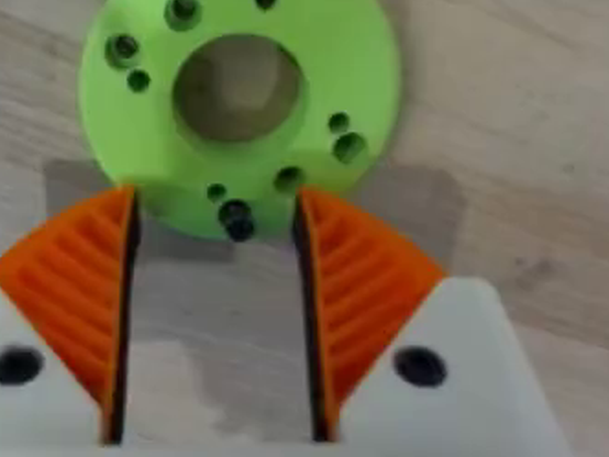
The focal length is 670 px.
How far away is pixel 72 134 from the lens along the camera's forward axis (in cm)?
20.3

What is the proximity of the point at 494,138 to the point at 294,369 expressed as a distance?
109 millimetres

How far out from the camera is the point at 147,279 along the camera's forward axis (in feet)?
0.758

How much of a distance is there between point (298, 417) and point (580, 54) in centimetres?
16.1

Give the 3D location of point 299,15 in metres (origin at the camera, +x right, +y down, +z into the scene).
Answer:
(-0.001, -0.057, 0.179)

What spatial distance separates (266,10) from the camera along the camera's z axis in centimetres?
17.7

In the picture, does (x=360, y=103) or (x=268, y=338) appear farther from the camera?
(x=268, y=338)

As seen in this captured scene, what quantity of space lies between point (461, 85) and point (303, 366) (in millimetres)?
115

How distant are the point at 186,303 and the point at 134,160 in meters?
0.065

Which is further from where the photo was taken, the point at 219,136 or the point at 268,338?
the point at 268,338

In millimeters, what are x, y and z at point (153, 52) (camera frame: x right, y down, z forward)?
(-41, -48, 177)

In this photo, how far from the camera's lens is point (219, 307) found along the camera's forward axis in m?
0.240

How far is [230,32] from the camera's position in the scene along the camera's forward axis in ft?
0.583

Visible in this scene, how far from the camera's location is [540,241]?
0.246 metres

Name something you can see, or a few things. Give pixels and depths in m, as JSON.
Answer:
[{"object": "vegetable", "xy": [237, 83], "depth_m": 0.204}]

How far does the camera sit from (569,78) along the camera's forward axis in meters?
0.220

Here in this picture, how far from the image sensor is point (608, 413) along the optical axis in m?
0.286

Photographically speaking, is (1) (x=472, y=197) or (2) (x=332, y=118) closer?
(2) (x=332, y=118)
